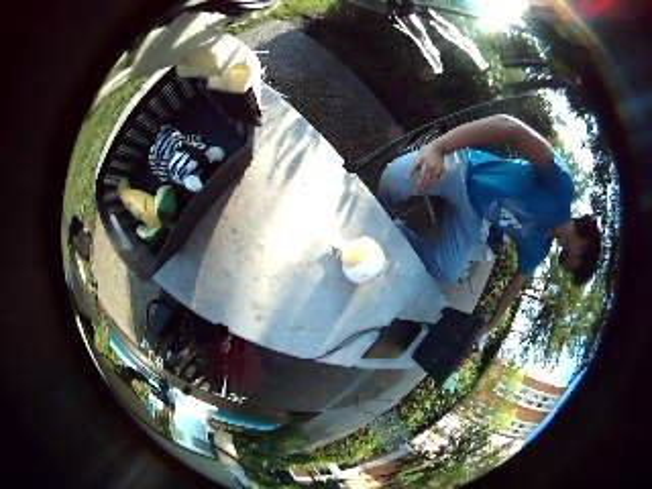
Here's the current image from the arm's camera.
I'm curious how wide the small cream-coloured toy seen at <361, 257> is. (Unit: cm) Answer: 10.4
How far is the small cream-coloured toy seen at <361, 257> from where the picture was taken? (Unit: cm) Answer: 36.9
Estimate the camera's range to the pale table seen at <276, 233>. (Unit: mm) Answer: 354
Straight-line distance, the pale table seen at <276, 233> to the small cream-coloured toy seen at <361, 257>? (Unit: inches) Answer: 8.5
